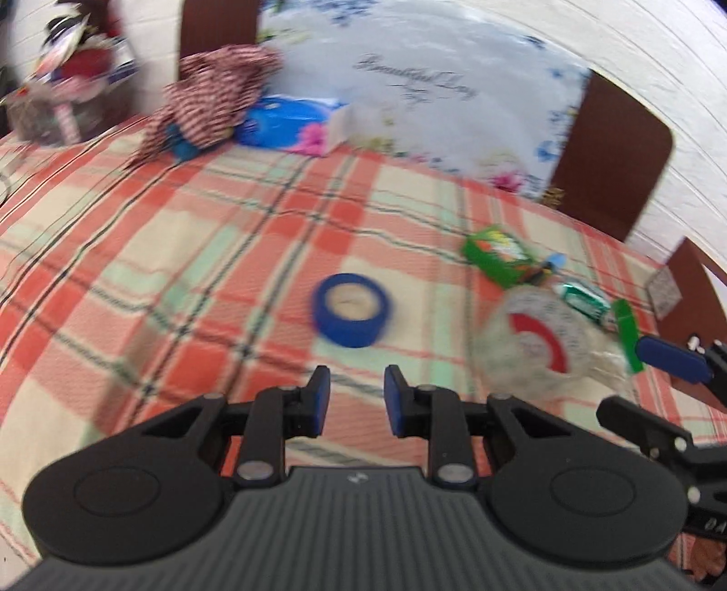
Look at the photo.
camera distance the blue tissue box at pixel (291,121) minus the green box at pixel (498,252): 8.2 centimetres
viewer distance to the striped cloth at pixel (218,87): 32.7 centimetres
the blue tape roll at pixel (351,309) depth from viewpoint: 24.1 centimetres
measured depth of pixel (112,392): 16.0 centimetres
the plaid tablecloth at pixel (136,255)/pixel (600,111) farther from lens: pixel (600,111)
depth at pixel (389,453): 17.8 centimetres
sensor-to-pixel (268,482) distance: 5.6 centimetres
